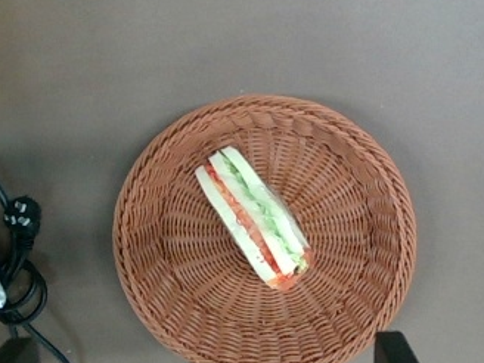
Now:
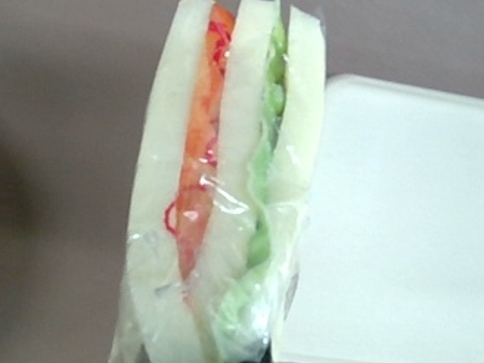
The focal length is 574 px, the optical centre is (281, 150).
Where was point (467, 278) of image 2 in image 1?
out of view
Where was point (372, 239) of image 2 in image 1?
out of view
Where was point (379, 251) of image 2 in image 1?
out of view
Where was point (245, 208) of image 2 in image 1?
out of view
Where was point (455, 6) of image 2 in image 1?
out of view
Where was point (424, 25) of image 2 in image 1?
out of view
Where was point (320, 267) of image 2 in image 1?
out of view
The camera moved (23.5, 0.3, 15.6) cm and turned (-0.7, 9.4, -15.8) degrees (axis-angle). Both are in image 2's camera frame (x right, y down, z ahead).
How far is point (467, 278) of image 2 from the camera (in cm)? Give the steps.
In image 1: out of view, so can't triangulate
Depth ≈ 48.9 cm
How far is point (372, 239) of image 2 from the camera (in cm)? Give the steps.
In image 1: out of view, so can't triangulate
Depth ≈ 47.4 cm
